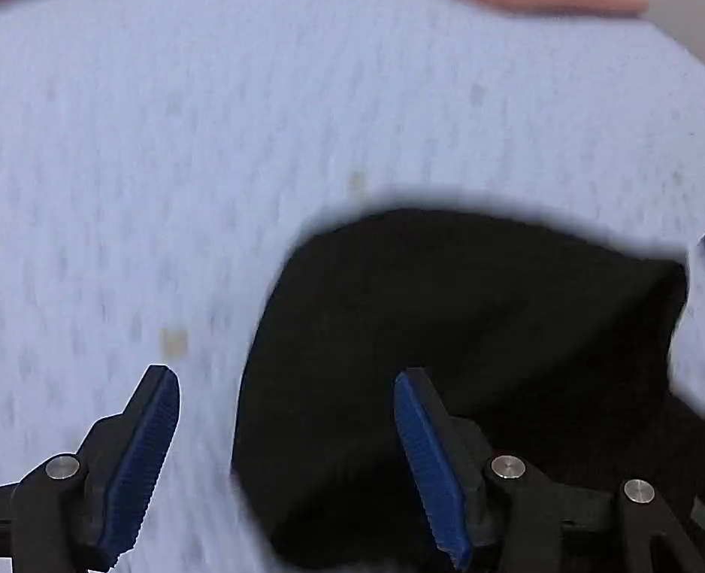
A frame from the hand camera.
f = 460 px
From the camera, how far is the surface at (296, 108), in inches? I'd estimate 18.8 in.
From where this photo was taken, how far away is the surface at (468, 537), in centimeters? Depth: 6.9 cm.
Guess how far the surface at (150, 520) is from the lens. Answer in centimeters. 23.7 cm.
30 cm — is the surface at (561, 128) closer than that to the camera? Nope
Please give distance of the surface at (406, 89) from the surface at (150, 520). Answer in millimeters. The distance is about 505 mm.
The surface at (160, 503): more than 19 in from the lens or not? Nope
